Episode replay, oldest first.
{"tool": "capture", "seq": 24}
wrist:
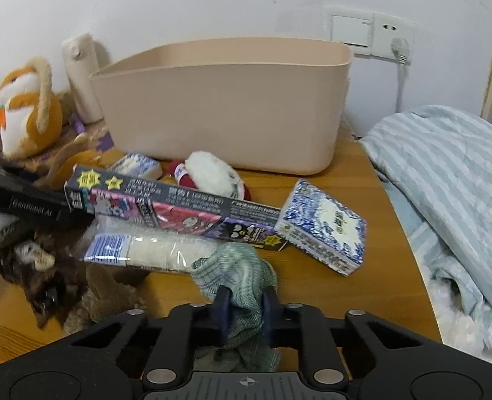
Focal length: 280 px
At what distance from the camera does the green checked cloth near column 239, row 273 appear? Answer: about 4.8 inches
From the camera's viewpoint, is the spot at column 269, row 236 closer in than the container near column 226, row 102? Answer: yes
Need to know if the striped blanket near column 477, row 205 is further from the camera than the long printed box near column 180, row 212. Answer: yes
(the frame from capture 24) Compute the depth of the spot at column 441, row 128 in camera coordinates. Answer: about 13.5 inches
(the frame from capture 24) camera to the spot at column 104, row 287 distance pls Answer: about 6.1 inches
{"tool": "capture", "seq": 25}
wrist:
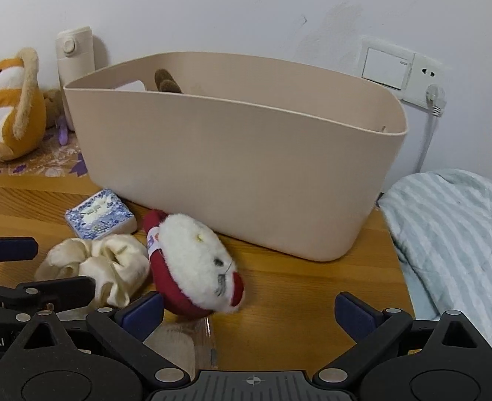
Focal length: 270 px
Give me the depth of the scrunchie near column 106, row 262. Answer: about 6.1 inches
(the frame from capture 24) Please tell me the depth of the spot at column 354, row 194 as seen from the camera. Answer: about 10.3 inches
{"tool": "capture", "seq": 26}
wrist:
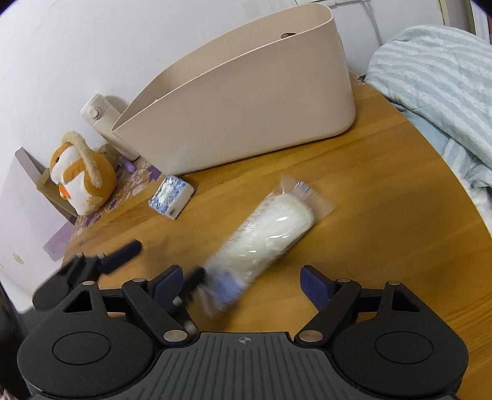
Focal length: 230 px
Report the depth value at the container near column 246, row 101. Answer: about 7.1 inches
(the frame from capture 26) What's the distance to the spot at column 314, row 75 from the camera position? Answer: about 6.0 inches
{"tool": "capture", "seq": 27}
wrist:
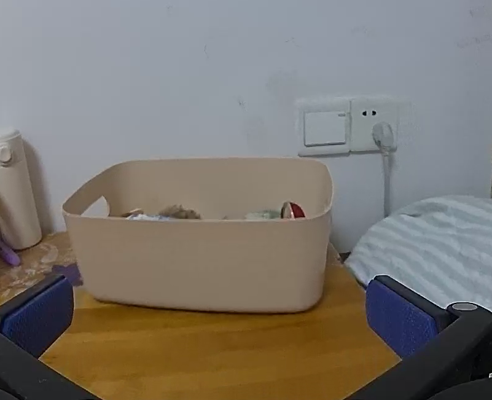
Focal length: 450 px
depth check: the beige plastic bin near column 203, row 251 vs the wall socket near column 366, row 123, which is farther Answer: the wall socket
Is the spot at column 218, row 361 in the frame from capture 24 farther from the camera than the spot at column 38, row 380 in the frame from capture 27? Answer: yes
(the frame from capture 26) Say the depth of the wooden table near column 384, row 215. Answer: about 6.0 inches
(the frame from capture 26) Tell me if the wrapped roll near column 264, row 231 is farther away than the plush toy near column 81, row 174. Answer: no
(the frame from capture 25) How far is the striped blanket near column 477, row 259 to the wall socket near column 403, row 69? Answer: about 11.7 inches
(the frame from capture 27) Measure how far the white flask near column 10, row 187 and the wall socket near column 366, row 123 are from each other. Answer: about 21.7 inches
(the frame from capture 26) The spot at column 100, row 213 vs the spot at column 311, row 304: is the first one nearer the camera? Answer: no
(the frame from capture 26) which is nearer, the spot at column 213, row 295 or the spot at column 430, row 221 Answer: the spot at column 430, row 221
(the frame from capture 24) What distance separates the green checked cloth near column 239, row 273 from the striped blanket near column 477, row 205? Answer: about 10.9 inches
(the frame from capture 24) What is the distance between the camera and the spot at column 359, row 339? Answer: about 2.8 inches
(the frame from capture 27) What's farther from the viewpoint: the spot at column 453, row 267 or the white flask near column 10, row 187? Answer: the white flask near column 10, row 187
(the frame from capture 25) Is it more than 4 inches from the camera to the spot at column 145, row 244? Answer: yes
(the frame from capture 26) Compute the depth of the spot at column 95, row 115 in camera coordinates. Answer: about 14.2 inches
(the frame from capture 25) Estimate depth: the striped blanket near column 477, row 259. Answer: about 8.2 inches
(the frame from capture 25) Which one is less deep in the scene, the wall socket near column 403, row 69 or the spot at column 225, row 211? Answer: the spot at column 225, row 211
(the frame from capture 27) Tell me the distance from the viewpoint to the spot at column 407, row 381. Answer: about 2.7 inches
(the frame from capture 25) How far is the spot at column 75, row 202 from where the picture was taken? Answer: about 10.1 inches
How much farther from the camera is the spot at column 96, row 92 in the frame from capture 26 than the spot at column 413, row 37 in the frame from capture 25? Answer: 2.7 inches
